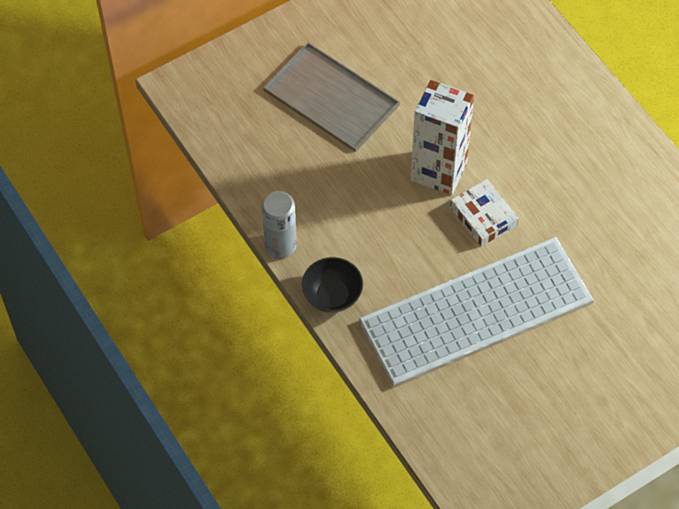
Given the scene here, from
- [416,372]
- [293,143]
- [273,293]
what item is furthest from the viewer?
[273,293]

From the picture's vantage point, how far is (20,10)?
404.1 centimetres

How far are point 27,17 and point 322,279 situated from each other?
1406 mm

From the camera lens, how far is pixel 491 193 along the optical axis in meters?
2.992

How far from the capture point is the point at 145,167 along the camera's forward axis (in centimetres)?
352.0

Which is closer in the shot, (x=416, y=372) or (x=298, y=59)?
(x=416, y=372)

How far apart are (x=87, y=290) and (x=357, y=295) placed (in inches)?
37.83

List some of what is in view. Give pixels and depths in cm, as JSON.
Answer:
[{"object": "box", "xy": [441, 136], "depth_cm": 288.3}, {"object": "keyboard", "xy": [474, 311], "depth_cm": 289.6}]

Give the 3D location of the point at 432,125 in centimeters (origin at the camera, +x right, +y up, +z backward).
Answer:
(14.8, 20.5, -286.7)

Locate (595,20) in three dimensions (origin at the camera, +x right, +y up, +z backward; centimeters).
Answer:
(57.2, 52.3, -401.9)

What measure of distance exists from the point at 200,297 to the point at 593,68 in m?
0.993

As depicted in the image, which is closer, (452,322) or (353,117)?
(452,322)

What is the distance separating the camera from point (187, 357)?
11.866 feet

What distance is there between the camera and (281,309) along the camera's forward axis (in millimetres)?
3668

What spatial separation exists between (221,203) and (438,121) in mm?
419

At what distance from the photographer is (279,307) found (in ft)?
12.041

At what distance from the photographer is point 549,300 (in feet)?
9.543

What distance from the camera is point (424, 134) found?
114.16 inches
